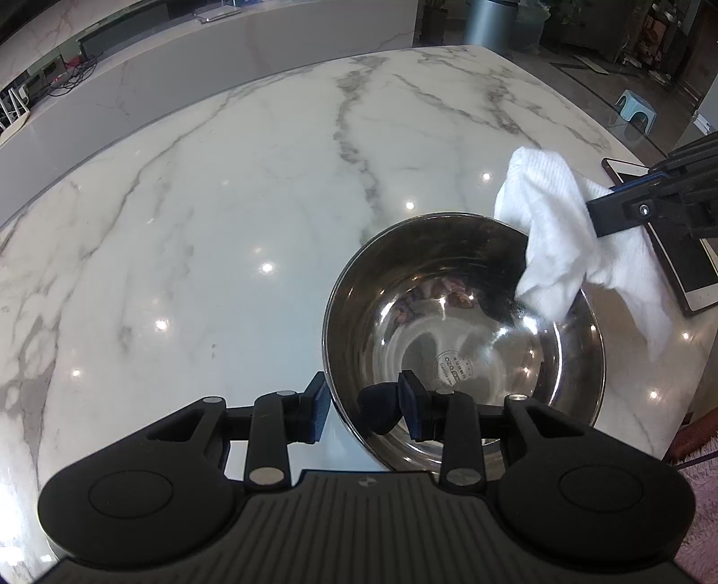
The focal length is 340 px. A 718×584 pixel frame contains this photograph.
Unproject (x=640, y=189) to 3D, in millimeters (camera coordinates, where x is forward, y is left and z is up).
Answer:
(108, -125, 50)

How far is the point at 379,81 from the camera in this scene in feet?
1.177

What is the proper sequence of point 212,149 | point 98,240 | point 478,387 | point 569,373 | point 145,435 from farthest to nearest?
point 212,149 → point 98,240 → point 478,387 → point 569,373 → point 145,435

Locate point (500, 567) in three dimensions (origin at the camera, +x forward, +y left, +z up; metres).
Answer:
(0.035, -0.020, -0.040)

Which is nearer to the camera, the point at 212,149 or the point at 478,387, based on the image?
the point at 478,387

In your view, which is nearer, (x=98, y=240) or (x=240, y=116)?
(x=98, y=240)

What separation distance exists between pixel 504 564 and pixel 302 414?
0.263 ft

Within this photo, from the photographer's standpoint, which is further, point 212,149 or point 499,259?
point 212,149

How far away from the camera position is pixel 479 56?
441 mm

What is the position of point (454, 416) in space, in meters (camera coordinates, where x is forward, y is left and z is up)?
(0.088, -0.025, -0.033)

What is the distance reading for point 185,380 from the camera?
186 mm

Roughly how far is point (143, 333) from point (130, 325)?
16 millimetres

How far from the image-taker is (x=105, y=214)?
0.808 ft

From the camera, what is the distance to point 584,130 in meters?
0.356

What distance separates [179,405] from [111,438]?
62 millimetres

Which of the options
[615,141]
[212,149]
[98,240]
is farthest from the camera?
[615,141]

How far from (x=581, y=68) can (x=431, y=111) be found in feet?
8.053

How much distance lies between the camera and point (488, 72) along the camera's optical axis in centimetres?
40.9

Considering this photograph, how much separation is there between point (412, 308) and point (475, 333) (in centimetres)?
3.9

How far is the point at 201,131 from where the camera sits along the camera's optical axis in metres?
0.302

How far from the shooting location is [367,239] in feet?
0.787

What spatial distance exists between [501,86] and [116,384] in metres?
0.563

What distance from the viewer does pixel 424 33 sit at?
1324 millimetres
